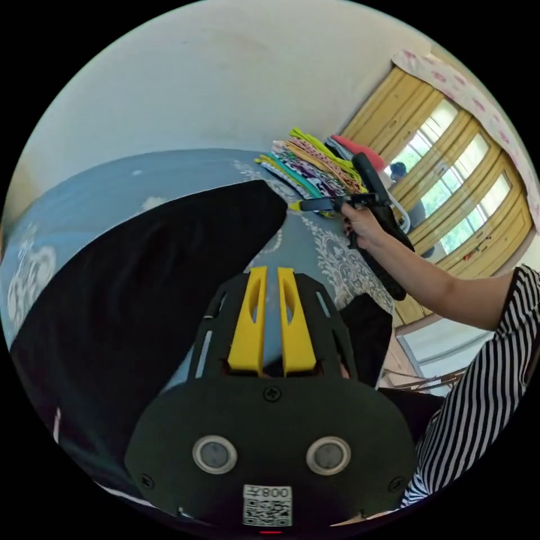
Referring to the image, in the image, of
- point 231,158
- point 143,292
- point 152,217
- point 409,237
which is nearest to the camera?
point 143,292

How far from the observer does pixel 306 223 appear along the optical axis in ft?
1.623

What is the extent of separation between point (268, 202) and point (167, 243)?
1.019 feet

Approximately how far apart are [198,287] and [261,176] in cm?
50.7

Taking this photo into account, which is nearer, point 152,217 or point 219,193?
point 152,217

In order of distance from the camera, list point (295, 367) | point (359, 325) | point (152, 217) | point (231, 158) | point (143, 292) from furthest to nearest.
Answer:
point (231, 158) > point (359, 325) > point (152, 217) > point (143, 292) > point (295, 367)

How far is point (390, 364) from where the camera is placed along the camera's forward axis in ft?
4.131

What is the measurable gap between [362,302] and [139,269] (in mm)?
484

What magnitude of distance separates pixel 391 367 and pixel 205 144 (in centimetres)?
231.0

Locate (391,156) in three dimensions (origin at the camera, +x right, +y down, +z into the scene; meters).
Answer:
(0.904, -0.911, 0.799)

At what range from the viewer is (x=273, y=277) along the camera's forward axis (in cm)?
32.2

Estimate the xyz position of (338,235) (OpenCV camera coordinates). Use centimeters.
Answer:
(24.5, -15.0, 55.8)

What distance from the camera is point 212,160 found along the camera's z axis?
0.467 meters

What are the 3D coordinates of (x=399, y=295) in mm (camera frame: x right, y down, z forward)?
(491, 77, 499)

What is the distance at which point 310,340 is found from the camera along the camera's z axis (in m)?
0.072

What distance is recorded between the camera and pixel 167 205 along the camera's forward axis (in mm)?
283

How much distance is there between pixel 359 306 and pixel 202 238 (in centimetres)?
39.2

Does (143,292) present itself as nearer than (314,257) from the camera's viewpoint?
Yes

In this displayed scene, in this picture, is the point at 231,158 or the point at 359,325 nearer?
the point at 359,325

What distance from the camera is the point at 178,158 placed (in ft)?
1.295

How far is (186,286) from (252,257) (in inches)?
5.69

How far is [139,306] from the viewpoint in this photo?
180 mm

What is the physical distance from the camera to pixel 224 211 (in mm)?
348
